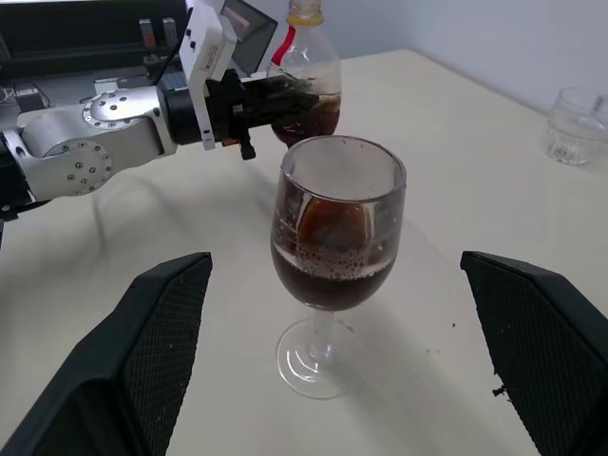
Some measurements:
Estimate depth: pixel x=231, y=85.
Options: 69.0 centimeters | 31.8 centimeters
31.8 centimeters
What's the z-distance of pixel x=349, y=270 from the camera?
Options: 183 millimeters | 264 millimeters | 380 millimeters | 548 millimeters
183 millimeters
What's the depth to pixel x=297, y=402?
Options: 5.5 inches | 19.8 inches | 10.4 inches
10.4 inches
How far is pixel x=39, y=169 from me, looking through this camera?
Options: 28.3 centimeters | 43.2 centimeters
28.3 centimeters
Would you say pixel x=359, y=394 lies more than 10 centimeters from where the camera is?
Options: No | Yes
Yes
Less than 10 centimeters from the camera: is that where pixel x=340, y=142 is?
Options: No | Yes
No
